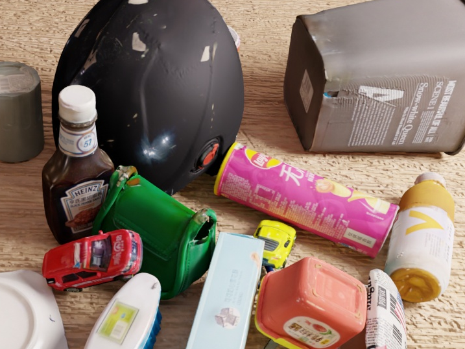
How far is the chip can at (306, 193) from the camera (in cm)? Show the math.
Edges: (221, 164), (389, 231)
True span across the view ≈ 22.3 cm
Apparent span = √((389 - 221)² + (231 - 164)²) = 181 px
Focal length ≈ 600 px
Depth = focal length · true span / apparent span = 600 · 22.3 / 181 = 73.9 cm
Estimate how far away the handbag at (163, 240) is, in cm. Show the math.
Edges: (101, 206), (209, 265)
True span across the view ≈ 13.3 cm
Apparent span = √((209 - 101)² + (265 - 206)²) = 123 px
Depth = focal length · true span / apparent span = 600 · 13.3 / 123 = 64.9 cm
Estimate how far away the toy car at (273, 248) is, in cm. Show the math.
Edges: (274, 220), (274, 269)
True span across the view ≈ 5.7 cm
Apparent span = 269 - 220 = 49 px
Depth = focal length · true span / apparent span = 600 · 5.7 / 49 = 69.8 cm
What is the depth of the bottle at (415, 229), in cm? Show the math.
Edges: (434, 172), (411, 302)
True span across the view ≈ 15.8 cm
Apparent span = √((434 - 411)² + (302 - 172)²) = 132 px
Depth = focal length · true span / apparent span = 600 · 15.8 / 132 = 71.8 cm
